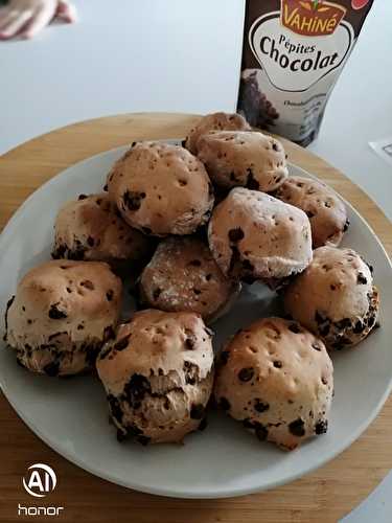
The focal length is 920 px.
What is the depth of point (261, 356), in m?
0.460
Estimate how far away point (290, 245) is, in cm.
47.5
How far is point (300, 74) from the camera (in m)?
0.610
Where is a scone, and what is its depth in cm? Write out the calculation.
Position in the image: (158, 376)
Edges: (144, 444), (169, 313)
Apparent size = sqrt((169 - 144)^2 + (444 - 313)^2) = 133 px
Physical size: about 6.5 cm
Distance = focal length * physical size / apparent size = 920 * 6.5 / 133 = 45.0 cm
